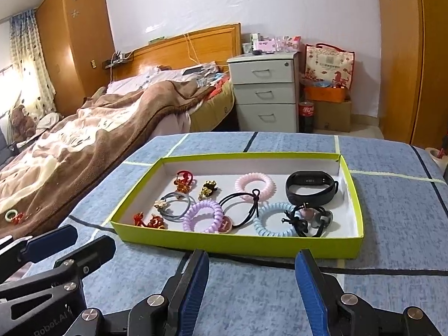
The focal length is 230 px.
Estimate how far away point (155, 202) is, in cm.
31.1
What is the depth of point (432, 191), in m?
0.256
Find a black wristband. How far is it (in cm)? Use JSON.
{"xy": [302, 178], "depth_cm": 29.3}
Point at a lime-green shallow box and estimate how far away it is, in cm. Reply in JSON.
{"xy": [340, 241], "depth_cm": 19.0}
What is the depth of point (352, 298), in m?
0.076
